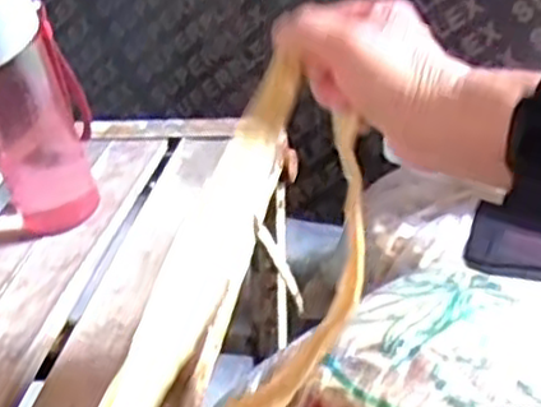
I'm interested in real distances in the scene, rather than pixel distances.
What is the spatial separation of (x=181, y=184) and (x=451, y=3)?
2.066 feet

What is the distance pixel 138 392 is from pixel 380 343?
1.352 feet

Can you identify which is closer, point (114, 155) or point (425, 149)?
point (425, 149)

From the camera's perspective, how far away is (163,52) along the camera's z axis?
4.976ft

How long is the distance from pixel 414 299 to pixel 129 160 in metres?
0.290

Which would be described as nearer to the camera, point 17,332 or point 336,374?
point 17,332

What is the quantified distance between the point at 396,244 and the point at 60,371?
599 millimetres

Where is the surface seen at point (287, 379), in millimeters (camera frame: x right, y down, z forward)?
(11, 111, 546)

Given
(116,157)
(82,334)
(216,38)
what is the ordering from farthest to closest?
(216,38)
(116,157)
(82,334)

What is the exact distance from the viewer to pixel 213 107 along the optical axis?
150.3 centimetres

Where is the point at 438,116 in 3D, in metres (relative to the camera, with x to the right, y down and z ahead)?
(0.083, -0.043, 0.429)

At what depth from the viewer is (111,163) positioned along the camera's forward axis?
80.2 centimetres

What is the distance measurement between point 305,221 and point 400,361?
702mm

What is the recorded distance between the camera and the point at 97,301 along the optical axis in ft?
2.022

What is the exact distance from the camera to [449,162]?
0.448 metres

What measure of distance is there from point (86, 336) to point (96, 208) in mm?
156

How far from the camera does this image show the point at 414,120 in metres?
0.436

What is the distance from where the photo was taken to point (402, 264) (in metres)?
1.074

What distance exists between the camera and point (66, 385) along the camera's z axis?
0.566 meters

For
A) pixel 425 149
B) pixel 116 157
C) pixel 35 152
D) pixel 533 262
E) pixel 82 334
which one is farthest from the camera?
pixel 116 157

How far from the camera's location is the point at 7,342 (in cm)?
59.5

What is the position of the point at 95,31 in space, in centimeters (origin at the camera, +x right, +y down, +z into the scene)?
(-31.0, -30.4, 150.8)

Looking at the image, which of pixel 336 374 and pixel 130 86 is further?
pixel 130 86
